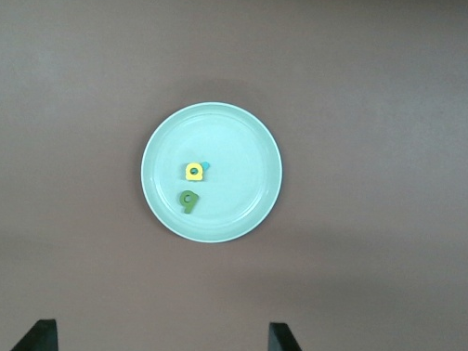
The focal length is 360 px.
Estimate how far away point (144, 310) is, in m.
0.57
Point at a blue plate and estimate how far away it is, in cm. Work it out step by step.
Location: (219, 135)
Edge pixels: (141, 172), (281, 172)
Span in pixels = 281 − 141 = 140 px
Real span ≈ 19.9 cm
Distance = focal length × real span ÷ span in pixels = 360 × 19.9 ÷ 140 = 51.2 cm
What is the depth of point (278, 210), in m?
0.54
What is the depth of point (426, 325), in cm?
56.5
